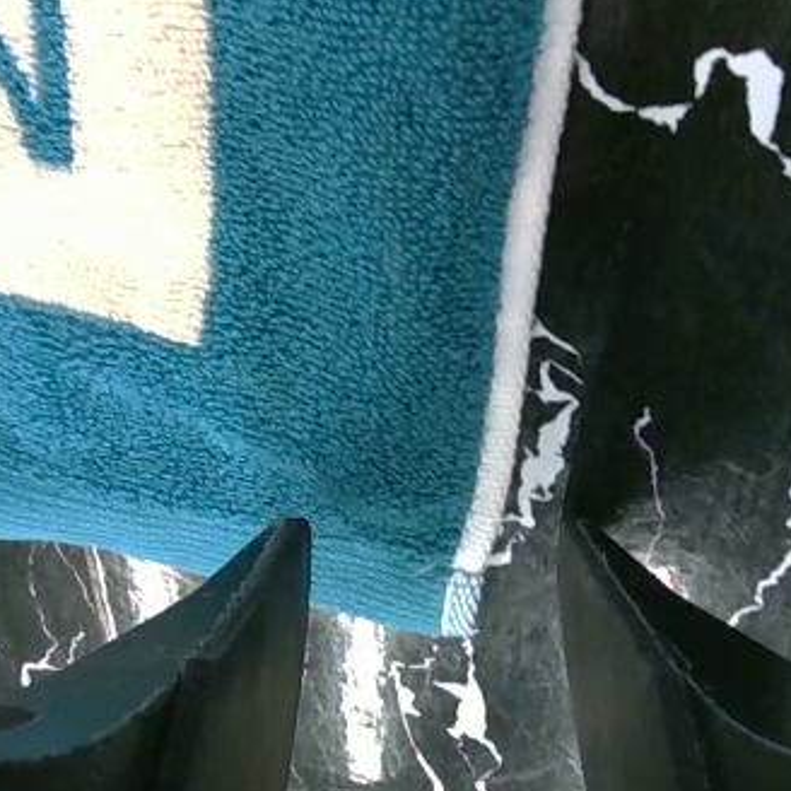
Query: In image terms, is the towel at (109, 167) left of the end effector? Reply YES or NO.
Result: YES
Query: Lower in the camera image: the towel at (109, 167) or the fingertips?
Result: In the camera image, the fingertips appear lower than the towel at (109, 167).
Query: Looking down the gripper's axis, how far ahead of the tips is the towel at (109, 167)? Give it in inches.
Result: About 1.5 inches along the axis.
